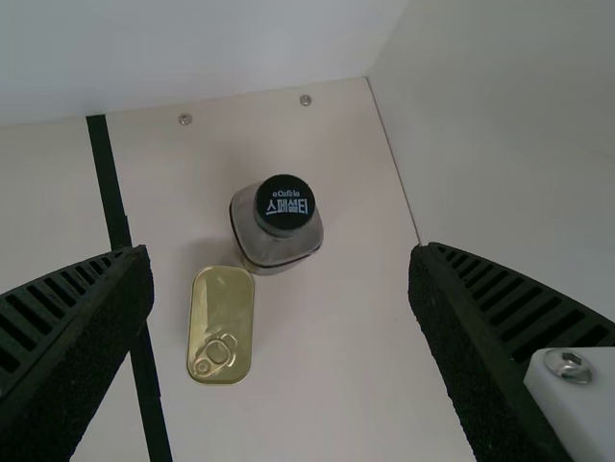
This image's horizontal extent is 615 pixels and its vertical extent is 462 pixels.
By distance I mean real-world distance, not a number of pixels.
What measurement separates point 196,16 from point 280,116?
14.6cm

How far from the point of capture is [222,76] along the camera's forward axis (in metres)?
0.39

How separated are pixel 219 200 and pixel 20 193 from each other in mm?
191

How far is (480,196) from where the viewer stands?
1.080 ft

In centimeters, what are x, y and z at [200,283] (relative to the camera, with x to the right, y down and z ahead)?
(-9.5, 4.7, 33.4)

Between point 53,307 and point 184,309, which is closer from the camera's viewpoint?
point 53,307

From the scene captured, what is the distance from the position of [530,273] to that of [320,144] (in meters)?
0.25

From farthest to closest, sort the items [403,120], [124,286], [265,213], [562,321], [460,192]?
[403,120]
[460,192]
[265,213]
[124,286]
[562,321]

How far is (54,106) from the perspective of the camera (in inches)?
14.37

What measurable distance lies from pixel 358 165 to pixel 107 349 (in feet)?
1.26

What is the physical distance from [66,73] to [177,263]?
0.20 m

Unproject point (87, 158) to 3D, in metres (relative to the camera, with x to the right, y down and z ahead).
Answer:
(-0.226, -0.074, 0.385)

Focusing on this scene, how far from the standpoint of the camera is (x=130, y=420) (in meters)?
0.34

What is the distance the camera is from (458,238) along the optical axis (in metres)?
0.37

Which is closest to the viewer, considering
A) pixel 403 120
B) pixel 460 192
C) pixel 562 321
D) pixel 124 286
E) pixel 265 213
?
pixel 562 321

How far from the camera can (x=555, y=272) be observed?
0.27m

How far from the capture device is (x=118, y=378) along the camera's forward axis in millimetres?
347

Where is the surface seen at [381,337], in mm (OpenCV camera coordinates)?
(77, 114, 401)

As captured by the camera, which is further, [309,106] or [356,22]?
[309,106]

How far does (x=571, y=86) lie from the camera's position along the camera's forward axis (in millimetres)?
230

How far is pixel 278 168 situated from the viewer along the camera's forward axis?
1.380ft

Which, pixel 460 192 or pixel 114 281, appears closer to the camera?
pixel 114 281

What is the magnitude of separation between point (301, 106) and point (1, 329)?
40.7 cm
